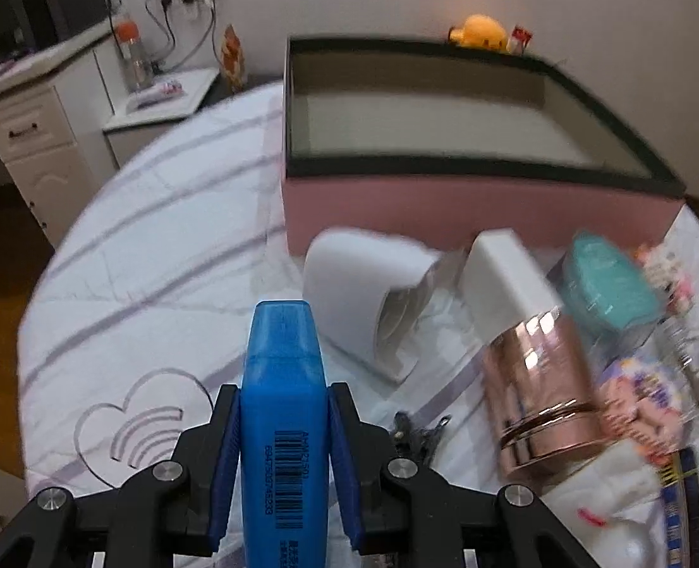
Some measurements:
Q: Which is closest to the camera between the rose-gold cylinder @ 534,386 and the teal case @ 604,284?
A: The rose-gold cylinder
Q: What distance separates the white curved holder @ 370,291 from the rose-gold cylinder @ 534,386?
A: Around 7.2 cm
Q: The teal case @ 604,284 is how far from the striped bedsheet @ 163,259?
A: Around 24.0 cm
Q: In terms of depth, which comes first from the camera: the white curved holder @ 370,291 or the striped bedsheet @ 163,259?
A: The white curved holder
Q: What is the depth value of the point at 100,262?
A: Around 19.6 cm
